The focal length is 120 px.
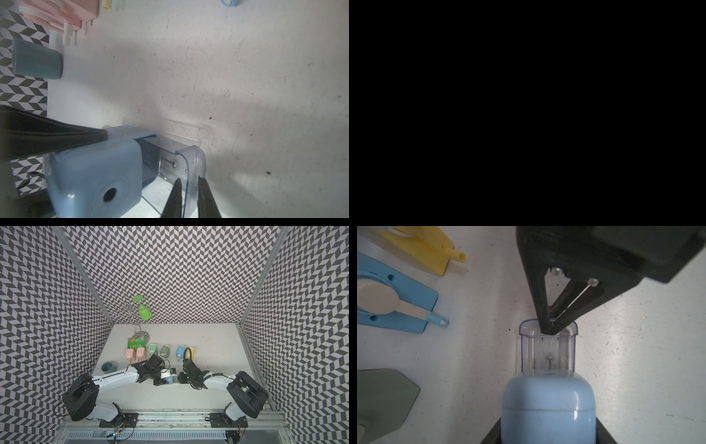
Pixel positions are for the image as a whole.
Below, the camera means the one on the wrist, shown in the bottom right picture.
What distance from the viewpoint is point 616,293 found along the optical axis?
65 millimetres

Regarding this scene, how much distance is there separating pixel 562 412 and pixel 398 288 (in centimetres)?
19.0

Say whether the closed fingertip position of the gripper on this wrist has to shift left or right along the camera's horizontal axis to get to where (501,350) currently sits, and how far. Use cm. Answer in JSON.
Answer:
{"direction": "left", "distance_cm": 5.1}

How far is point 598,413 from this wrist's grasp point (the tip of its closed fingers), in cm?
7.6

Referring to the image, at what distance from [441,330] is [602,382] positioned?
211 millimetres

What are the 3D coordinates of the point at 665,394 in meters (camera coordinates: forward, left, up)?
(0.130, -0.130, -0.050)

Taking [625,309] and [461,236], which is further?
[461,236]

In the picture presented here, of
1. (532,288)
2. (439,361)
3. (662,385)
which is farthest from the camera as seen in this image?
(439,361)

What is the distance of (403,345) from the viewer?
0.17 metres

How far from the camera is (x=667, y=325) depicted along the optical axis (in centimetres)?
13.4

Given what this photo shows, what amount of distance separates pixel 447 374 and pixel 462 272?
0.420 ft

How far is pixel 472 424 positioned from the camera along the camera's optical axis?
0.492ft

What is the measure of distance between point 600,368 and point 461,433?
7.24 inches

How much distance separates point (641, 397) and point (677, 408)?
0.04m

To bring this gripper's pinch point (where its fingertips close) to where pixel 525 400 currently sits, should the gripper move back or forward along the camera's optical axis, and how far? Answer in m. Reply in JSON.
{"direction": "back", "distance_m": 0.031}

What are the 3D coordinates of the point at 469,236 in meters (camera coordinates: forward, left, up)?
(0.168, 0.100, 0.139)

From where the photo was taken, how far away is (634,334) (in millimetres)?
137

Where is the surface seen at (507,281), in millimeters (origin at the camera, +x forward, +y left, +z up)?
(157, 44, 75)

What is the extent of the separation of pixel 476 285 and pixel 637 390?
226mm

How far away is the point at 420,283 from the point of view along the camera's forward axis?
143 mm

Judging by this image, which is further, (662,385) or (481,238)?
(481,238)

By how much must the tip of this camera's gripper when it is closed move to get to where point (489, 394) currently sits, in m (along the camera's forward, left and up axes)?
(0.054, 0.065, -0.009)

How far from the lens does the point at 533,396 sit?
0.06 m

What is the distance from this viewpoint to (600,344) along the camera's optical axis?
0.14 metres

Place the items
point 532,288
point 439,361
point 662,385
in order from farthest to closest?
point 439,361 > point 662,385 > point 532,288

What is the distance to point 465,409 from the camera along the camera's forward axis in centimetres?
15.2
